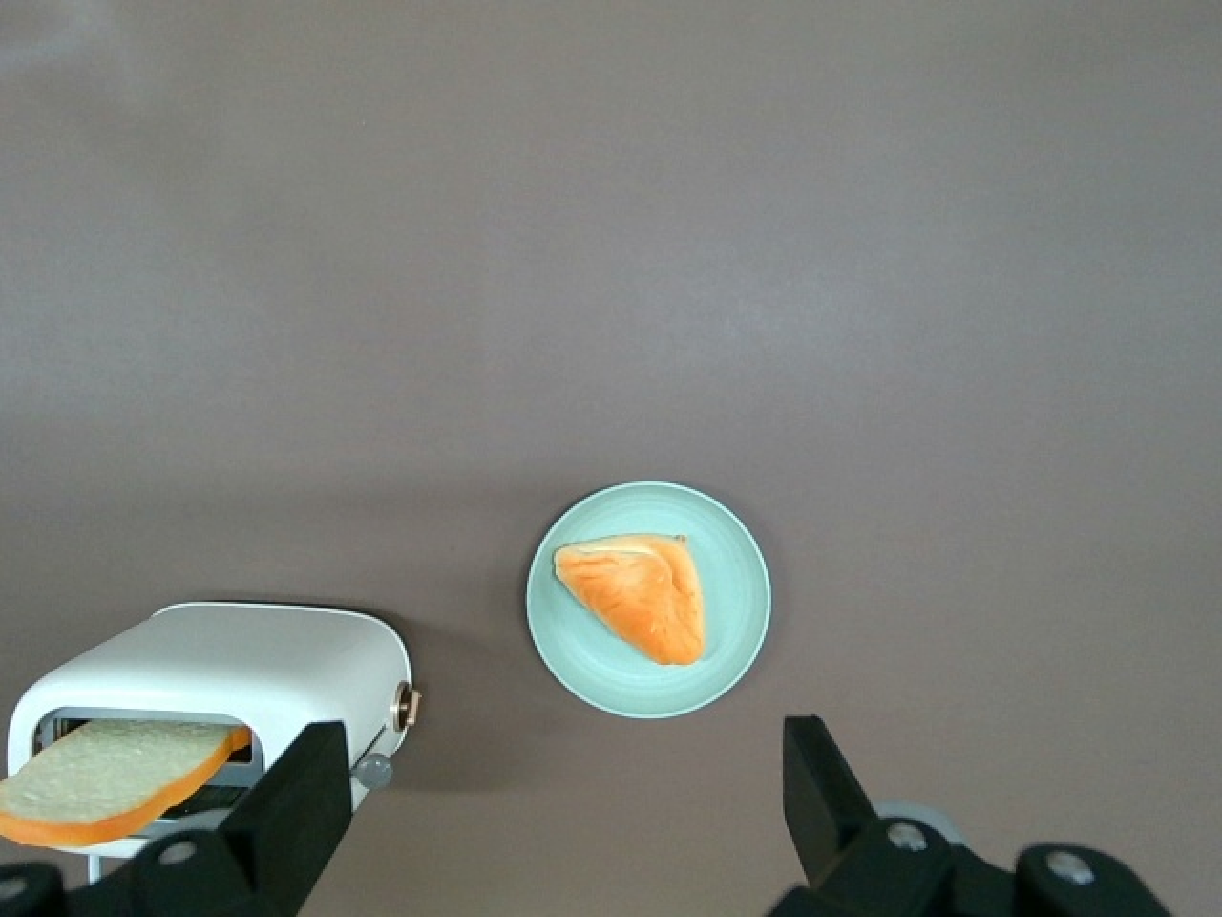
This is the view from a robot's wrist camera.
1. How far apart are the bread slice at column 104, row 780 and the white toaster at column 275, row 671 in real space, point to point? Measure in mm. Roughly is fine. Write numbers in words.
one hundred nine millimetres
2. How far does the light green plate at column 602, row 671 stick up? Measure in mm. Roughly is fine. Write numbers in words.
sixteen millimetres
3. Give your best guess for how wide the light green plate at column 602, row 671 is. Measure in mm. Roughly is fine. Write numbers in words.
two hundred one millimetres
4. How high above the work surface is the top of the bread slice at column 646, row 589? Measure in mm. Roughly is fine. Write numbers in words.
forty-three millimetres
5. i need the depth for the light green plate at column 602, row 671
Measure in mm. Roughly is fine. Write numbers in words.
six hundred twenty-five millimetres
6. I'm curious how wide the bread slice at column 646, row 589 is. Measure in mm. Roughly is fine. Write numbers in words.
one hundred two millimetres
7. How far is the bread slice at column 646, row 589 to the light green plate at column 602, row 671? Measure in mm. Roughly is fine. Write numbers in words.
ninety-five millimetres
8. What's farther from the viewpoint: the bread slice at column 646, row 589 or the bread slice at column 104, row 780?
the bread slice at column 646, row 589
